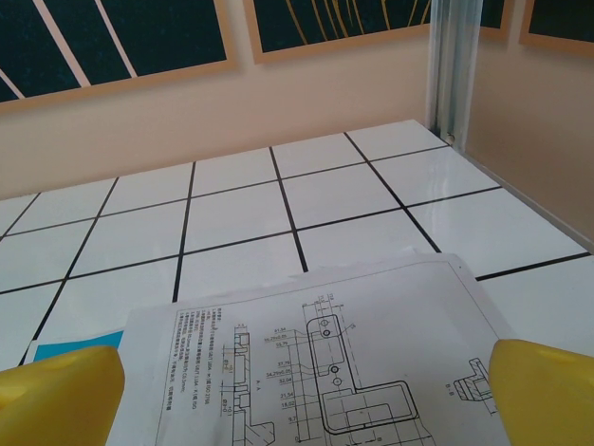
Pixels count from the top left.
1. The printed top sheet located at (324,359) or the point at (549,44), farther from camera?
point at (549,44)
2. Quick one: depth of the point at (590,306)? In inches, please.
8.7
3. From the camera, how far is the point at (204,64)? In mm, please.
434
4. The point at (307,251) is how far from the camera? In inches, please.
11.9
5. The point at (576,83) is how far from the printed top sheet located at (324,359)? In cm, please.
31.4
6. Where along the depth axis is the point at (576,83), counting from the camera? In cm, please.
31.8
